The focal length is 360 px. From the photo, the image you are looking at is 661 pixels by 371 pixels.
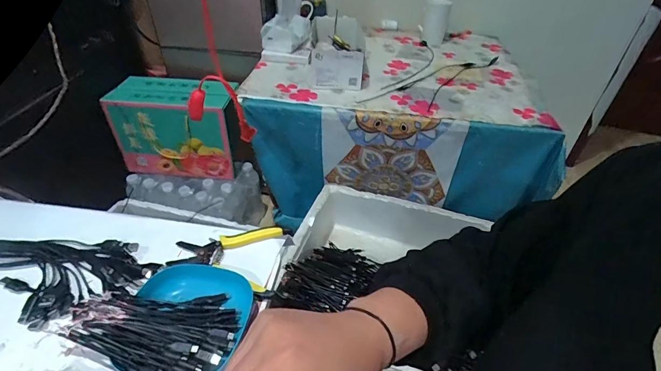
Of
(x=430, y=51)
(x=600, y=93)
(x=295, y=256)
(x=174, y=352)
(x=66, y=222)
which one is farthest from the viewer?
(x=600, y=93)

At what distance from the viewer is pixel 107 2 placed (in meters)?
0.910

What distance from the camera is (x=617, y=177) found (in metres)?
0.259

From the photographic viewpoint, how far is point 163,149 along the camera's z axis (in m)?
1.000

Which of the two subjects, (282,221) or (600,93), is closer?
(282,221)

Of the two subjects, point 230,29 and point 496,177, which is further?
point 230,29

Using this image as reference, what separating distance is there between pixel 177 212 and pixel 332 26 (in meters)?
0.635

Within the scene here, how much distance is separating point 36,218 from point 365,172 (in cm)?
64.2

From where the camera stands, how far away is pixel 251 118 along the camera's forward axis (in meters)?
0.820

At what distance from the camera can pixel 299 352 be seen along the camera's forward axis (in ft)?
0.652

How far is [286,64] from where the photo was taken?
929mm

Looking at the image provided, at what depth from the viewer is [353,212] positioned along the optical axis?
3.150 feet

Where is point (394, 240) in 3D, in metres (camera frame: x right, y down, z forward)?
(0.177, 0.150, 0.990)

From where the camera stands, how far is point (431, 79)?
2.931ft

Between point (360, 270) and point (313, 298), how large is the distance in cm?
14.3

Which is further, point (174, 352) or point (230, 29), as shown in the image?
point (230, 29)

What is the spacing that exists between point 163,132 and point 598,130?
186.8 cm

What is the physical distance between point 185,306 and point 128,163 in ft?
2.533

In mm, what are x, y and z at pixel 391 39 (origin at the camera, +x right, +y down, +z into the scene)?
(185, -443, 1091)

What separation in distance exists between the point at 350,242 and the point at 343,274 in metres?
0.267

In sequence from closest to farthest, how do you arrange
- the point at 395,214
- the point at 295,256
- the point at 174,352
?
the point at 174,352 < the point at 295,256 < the point at 395,214

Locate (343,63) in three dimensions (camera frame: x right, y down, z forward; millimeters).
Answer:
(29, -272, 799)

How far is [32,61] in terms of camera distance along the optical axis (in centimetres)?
72.3
